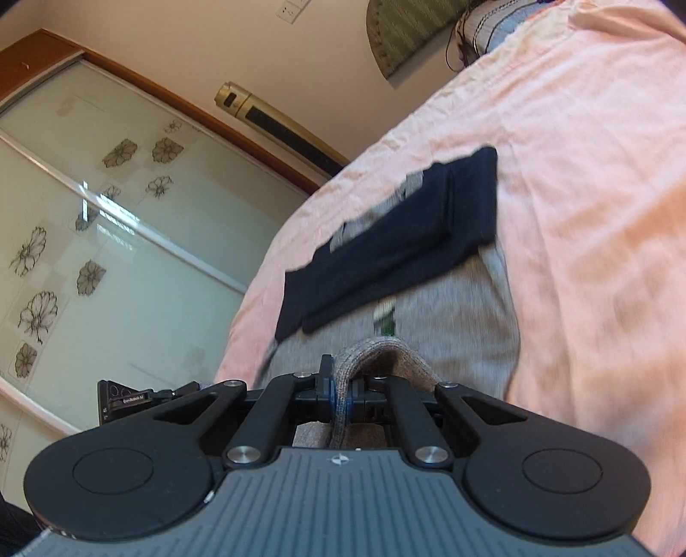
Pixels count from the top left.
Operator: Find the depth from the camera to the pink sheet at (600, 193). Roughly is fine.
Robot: The pink sheet at (600, 193) sits about 166mm away.
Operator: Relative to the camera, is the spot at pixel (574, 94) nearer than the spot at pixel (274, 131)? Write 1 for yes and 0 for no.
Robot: 1
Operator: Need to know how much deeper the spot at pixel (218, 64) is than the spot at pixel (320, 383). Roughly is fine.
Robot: by 1095mm
